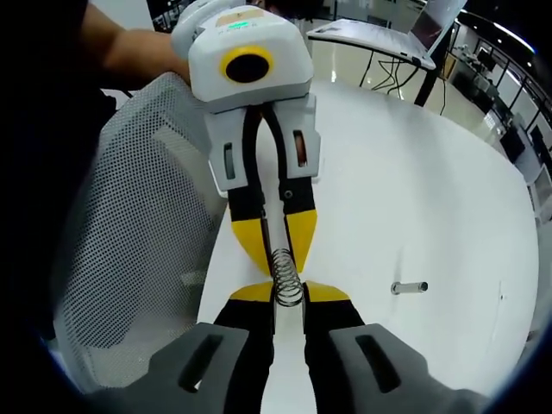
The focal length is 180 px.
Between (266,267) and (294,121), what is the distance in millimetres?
109

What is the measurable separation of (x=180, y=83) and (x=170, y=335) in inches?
13.31

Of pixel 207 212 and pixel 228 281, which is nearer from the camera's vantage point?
pixel 228 281

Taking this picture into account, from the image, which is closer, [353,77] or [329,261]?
[329,261]

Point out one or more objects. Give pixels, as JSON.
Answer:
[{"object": "spring", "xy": [285, 274]}]

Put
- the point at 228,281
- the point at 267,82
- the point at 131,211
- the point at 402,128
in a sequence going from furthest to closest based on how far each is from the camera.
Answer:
the point at 402,128 → the point at 228,281 → the point at 131,211 → the point at 267,82

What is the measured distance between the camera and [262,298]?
0.088 m

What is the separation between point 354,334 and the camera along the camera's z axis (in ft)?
0.165

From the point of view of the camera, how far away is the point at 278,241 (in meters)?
0.216

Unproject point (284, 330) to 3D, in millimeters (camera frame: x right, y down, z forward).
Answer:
(1, 140, 169)

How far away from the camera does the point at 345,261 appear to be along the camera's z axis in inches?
7.88

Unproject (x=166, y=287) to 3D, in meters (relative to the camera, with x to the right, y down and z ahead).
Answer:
(-0.156, 0.111, 0.190)

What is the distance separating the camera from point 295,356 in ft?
0.502

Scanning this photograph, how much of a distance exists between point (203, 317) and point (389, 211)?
27.9 centimetres

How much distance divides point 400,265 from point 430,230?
8.1 cm

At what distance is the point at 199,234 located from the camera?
0.816 ft

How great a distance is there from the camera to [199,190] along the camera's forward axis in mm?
243

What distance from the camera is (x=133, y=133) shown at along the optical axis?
135mm
